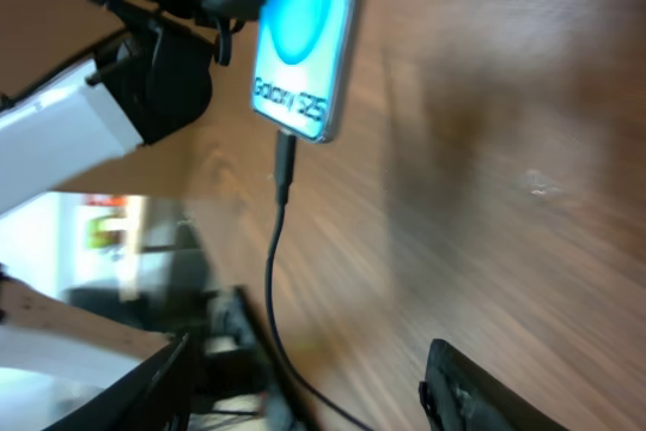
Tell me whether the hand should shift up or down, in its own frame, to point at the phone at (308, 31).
up
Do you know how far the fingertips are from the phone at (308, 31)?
121 millimeters
